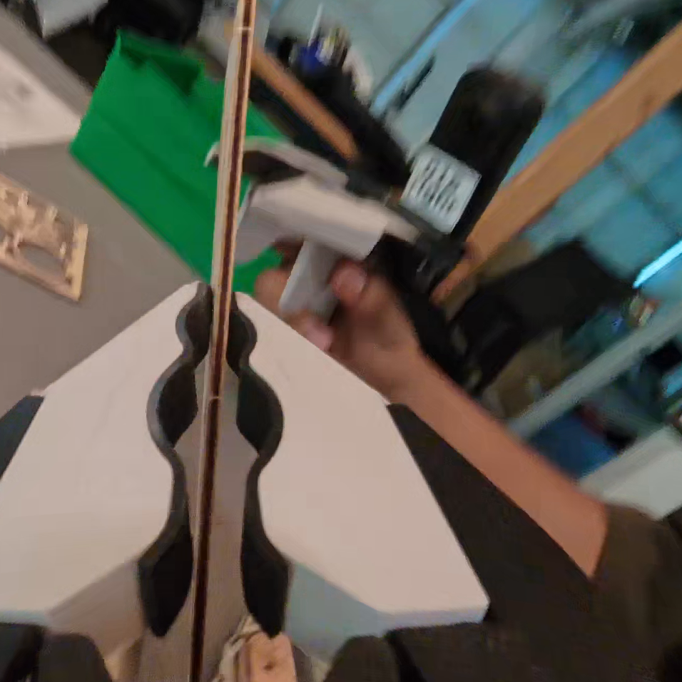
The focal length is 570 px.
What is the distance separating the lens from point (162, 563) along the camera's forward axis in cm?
6.7

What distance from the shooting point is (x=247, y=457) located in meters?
0.357

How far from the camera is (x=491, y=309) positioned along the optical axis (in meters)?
2.214

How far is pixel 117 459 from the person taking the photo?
0.256 feet

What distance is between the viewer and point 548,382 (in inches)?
178.15
